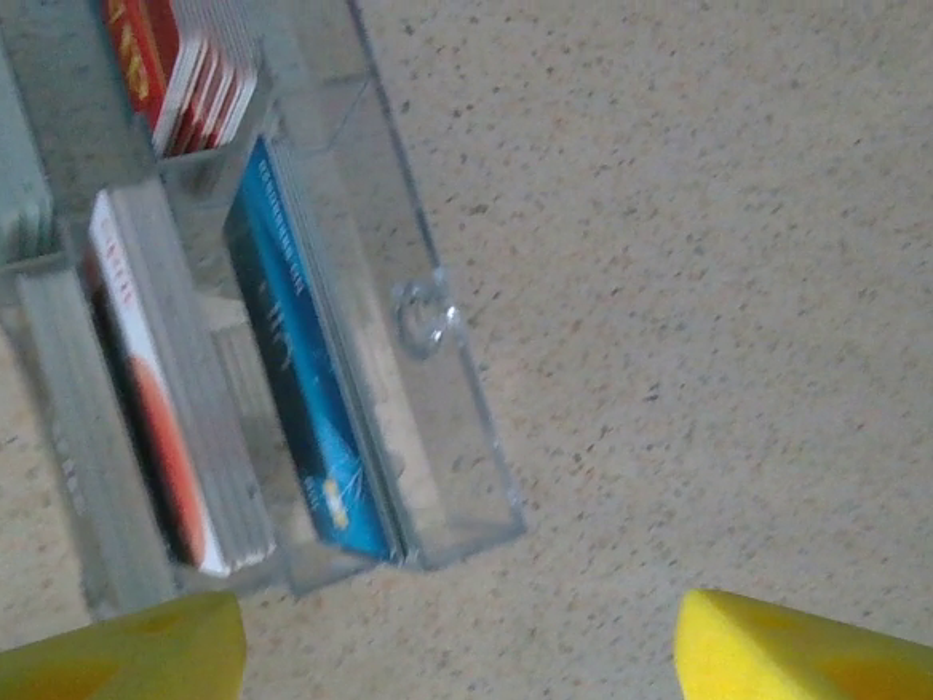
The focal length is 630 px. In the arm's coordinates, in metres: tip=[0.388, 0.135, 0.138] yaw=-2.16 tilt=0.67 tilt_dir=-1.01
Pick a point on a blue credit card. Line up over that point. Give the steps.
Blue credit card: pixel (258, 227)
Spot straight below the gripper: (411, 590)
Gap right in the image ≈ -0.032 m
Gap up in the image ≈ 0.076 m
Image right, in the arm's axes = (cos(yaw), sin(yaw)) = (cos(-2.16), sin(-2.16)) = (-0.556, -0.831)
Image up, in the arm's axes = (-sin(yaw), cos(yaw)) = (0.831, -0.556)
Move = gap right × image right + gap up × image up = -0.032 × (-0.556, -0.831) + 0.076 × (0.831, -0.556) = (0.081, -0.016) m
Target = tip + move = (0.388, 0.135) + (0.081, -0.016) = (0.469, 0.119) m
Length of the move = √(0.081² + (-0.016)²) = 0.083 m
Lined up before moving (within 0.02 m)? 0.083 ≥ 0.02, so no
